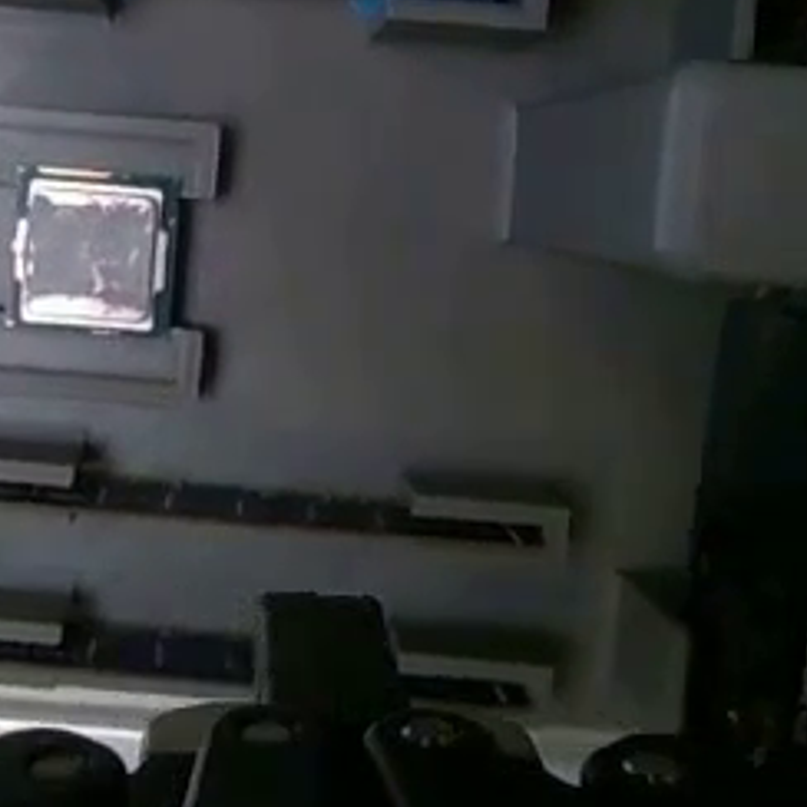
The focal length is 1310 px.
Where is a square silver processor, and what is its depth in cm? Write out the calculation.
Location: (97, 233)
Edges: (13, 246), (168, 257)
Span in pixels = √((168 − 13)² + (257 − 246)²) = 155 px
Real span ≈ 3.5 cm
Distance = focal length × real span ÷ span in pixels = 1310 × 3.5 ÷ 155 = 29.6 cm
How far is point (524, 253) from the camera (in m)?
0.306
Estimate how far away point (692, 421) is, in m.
0.308
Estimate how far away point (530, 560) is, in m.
0.289
